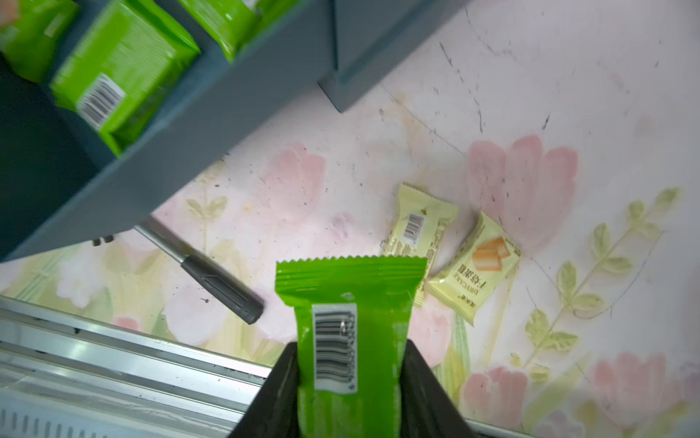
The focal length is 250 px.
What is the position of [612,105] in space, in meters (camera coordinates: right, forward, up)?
(0.237, 0.217, 0.091)

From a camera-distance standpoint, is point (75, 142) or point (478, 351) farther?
point (478, 351)

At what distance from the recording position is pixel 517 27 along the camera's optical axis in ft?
0.69

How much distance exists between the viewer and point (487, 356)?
0.781ft

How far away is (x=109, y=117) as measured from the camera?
13.2 centimetres

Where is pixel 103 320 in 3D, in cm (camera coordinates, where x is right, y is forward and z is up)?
(-23.3, 23.4, -9.3)

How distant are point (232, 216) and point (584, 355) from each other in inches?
14.15

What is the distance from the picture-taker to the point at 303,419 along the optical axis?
77mm

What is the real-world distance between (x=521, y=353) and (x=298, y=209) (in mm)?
251

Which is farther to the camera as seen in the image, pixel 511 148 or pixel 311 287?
pixel 511 148

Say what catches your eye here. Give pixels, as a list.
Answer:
- bright green wrapped cookie packet [350, 288]

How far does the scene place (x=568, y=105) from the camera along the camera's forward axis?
0.712 feet

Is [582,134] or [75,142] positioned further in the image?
[582,134]

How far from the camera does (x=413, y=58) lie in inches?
8.39

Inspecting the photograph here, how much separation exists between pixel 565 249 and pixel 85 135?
14.87 inches

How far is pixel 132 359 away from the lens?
23.7 cm

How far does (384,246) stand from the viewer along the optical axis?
227mm

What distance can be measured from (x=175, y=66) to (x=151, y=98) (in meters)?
0.02
